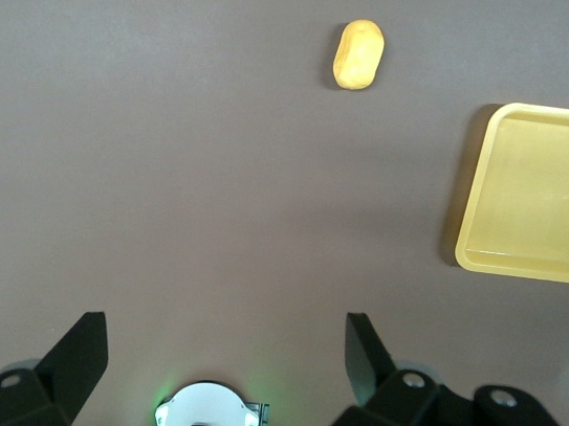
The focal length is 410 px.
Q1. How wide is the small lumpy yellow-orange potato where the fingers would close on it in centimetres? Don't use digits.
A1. Six centimetres

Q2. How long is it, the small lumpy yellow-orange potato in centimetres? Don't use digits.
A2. Nine centimetres

